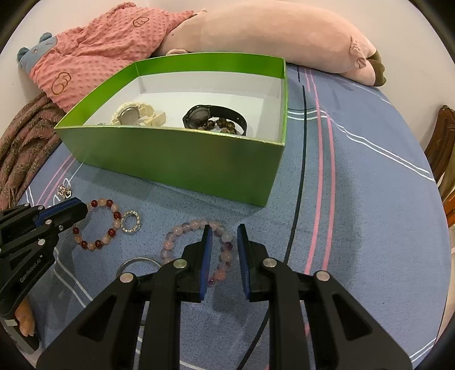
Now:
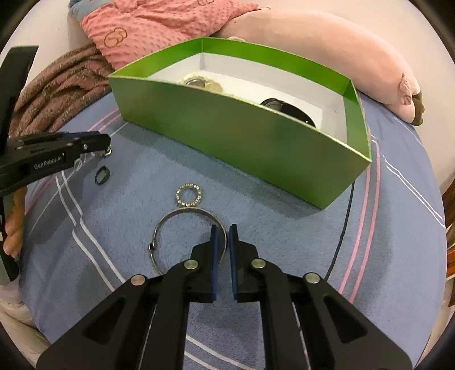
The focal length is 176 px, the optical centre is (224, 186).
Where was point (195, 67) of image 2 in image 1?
[136, 92]
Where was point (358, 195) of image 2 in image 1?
[311, 179]
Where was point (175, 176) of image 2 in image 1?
[120, 206]
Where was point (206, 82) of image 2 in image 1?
[139, 107]
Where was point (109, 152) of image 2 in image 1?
[69, 195]
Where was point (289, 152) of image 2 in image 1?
[198, 161]
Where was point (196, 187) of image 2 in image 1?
[135, 213]
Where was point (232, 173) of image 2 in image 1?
[166, 192]
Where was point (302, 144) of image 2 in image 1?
[204, 151]
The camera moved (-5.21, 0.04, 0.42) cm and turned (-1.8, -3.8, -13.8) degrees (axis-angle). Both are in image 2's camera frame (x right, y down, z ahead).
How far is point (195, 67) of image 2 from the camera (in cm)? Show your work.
Match in image 1: (136, 92)
Lens distortion: too large to triangulate
Estimated depth ≈ 28.1 cm
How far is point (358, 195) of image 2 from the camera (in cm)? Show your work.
Match in image 1: (311, 179)
Lens distortion: too large to triangulate
Estimated depth ≈ 15.6 cm
